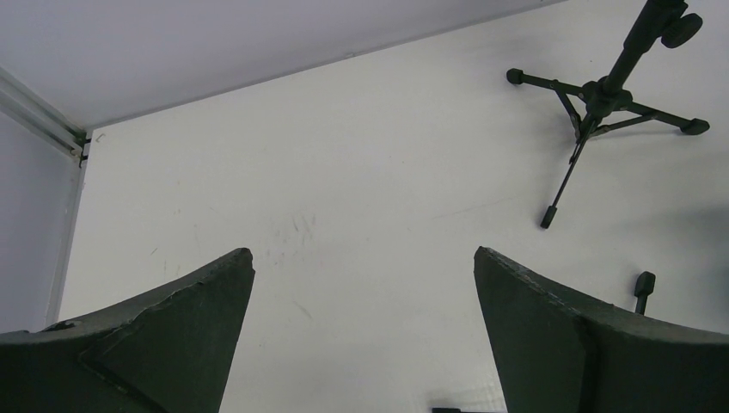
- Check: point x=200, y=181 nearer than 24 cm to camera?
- no
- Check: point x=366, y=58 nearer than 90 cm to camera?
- yes
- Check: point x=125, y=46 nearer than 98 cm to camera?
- yes
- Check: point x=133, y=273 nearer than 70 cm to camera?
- yes
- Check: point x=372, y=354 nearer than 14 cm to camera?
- no
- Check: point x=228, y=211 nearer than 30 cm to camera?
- no
